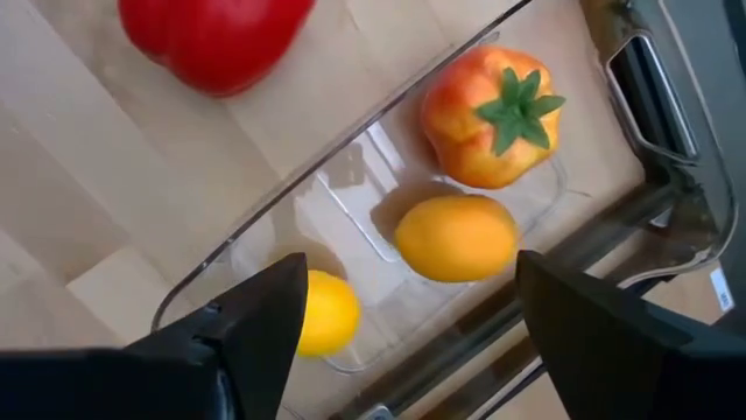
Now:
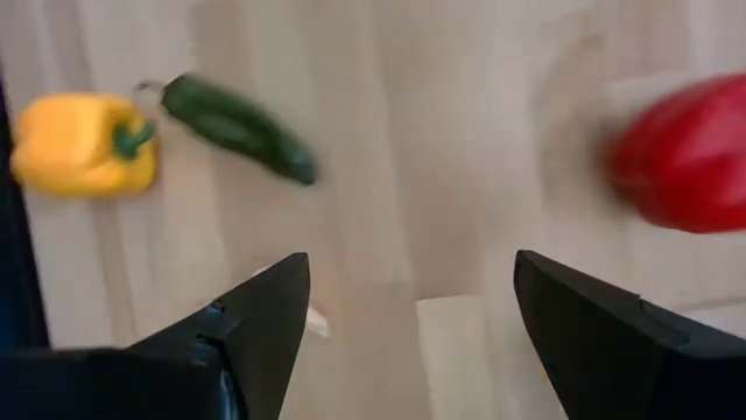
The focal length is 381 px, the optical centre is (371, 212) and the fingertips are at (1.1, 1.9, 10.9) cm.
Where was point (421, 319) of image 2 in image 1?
[82, 298]
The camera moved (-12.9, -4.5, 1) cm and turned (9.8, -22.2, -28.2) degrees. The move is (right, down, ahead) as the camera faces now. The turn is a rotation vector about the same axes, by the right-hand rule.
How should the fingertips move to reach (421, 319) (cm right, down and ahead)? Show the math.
Same point in image 1: (82, 298)
Lens distortion: small
Corrected for the turn = (82, 298) rotated by (-9.8, 22.2, 28.2) degrees = (243, 251)
Parallax in x = 243 - 421 = -178 px
Pixels from centre = 243 - 371 = -128 px
Depth = (focal length × move right - pixels from centre × move ahead) / parallax = (381 × (-12.9) - (-128) × 1) / (-178) = (-4914.9 - (-128)) / (-178) = -4786.9 / (-178) = 26.9 cm
Right of the camera = (x - centre x) × depth / focal length = (421 - 371) × 26.9 / 381 = 3.5 cm
Down from the camera = (y - centre y) × depth / focal length = (319 - 212) × 26.9 / 381 = 7.6 cm
Offset = (right, down, depth) - fingertips = (3.5, 7.6, 26.9) - (1.1, 1.9, 10.9) = (2.4, 5.7, 16.0) cm
Between the fingers? no
